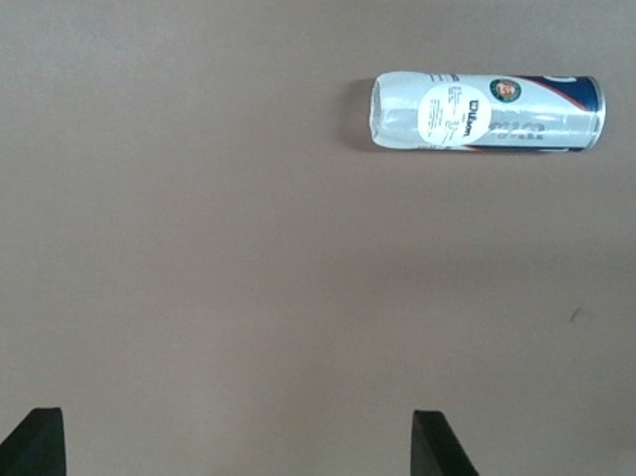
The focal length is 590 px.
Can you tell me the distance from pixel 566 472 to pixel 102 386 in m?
0.569

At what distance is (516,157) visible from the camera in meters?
0.651

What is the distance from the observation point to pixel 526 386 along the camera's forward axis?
0.717m

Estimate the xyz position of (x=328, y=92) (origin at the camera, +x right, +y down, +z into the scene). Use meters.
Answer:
(0.011, -0.153, 0.620)

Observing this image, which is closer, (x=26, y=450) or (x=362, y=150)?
(x=26, y=450)

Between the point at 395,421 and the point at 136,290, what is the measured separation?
0.341 m

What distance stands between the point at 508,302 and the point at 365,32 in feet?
1.116

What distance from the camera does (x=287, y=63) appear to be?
60.9 cm

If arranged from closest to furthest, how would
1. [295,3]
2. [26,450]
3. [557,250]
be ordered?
[26,450] < [295,3] < [557,250]

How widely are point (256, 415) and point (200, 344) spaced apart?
0.366 ft

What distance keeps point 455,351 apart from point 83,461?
46.3 cm

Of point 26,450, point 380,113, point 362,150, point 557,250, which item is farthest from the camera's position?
point 557,250

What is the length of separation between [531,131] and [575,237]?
0.545 feet

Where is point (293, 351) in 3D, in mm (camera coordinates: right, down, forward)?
(-29, 131, 686)

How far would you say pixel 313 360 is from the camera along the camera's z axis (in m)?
0.690

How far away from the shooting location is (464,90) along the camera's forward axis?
0.553m

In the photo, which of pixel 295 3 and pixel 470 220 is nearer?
pixel 295 3

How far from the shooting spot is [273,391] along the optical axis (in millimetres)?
695

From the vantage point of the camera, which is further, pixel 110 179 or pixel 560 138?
pixel 110 179

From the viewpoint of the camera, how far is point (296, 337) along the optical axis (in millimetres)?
682

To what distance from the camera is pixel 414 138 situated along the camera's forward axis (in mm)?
568

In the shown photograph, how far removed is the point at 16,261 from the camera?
0.637 meters

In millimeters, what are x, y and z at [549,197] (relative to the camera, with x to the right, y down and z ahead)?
(253, -45, 664)
